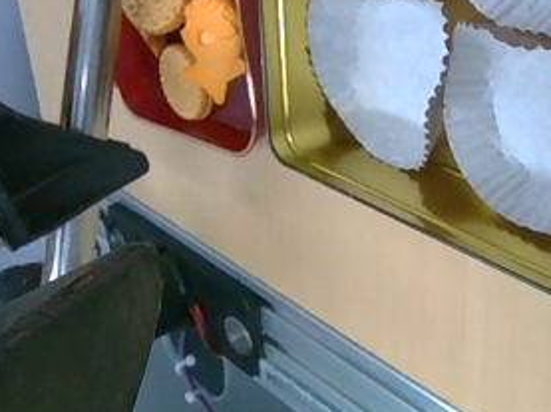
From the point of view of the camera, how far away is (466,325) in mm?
380

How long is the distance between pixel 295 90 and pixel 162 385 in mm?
463

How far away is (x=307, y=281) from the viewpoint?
1.589 ft

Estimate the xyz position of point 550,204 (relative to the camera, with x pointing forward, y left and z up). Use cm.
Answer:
(28.8, -10.4, 0.0)

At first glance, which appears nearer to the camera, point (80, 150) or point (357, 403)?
point (80, 150)

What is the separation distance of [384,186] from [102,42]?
19.1 cm

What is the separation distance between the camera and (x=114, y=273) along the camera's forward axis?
13.4 centimetres

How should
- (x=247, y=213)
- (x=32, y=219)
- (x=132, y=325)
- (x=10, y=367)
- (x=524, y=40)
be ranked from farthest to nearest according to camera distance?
(x=247, y=213), (x=32, y=219), (x=524, y=40), (x=132, y=325), (x=10, y=367)

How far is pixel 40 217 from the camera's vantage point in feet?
1.340

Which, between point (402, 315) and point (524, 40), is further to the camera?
point (402, 315)

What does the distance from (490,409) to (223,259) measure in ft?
0.780

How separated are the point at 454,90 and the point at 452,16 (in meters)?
0.029

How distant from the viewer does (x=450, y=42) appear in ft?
0.956

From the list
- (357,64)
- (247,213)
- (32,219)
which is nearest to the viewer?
(357,64)

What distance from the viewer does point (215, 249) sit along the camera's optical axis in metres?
0.569

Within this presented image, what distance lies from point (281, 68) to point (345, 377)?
21.9 centimetres

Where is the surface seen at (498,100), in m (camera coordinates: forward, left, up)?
(0.302, -0.088, 0.042)

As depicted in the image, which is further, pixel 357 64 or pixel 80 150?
pixel 80 150

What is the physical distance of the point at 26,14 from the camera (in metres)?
0.702

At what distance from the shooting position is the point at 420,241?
1.265 feet

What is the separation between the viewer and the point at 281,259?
0.502m

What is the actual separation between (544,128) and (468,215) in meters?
0.046

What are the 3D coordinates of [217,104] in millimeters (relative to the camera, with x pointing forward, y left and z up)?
(487, 34, 62)
